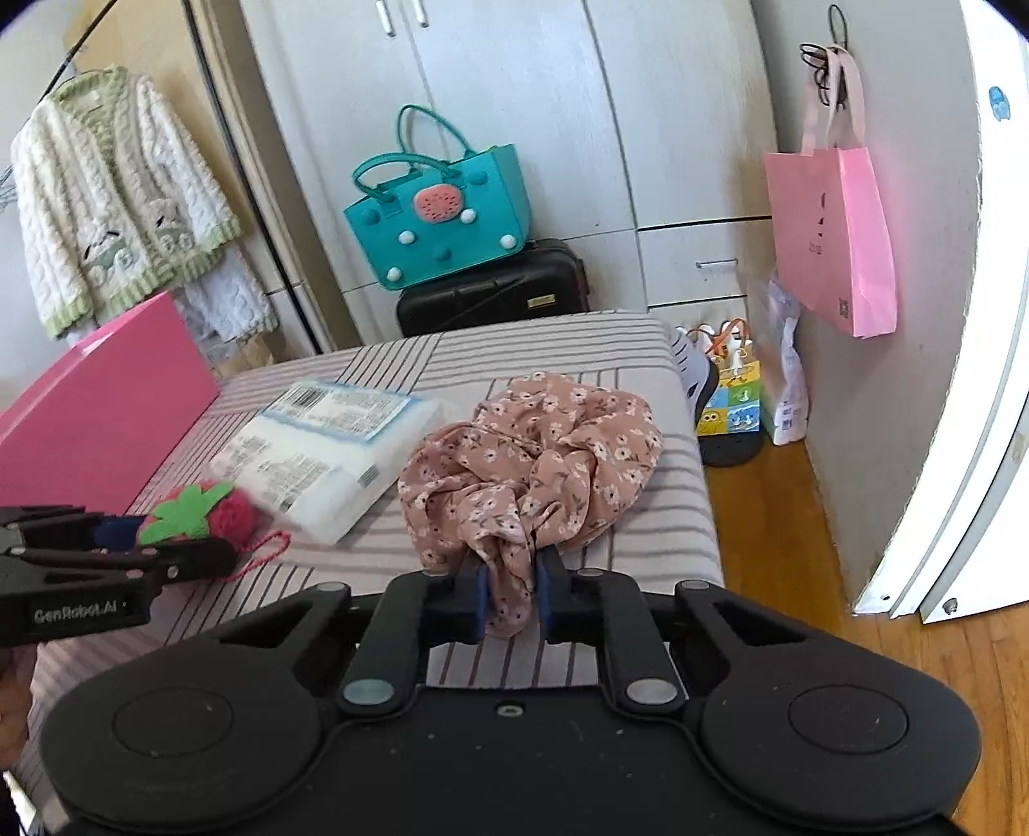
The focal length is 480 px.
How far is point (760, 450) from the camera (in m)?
1.026
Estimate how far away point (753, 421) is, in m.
1.014
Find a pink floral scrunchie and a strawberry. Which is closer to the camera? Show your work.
Pink floral scrunchie: at (533, 463), depth ≈ 15.8 cm
Strawberry: at (213, 510), depth ≈ 18.6 cm
Comparison: 15.8 < 18.6
Answer: pink floral scrunchie
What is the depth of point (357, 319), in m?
1.083
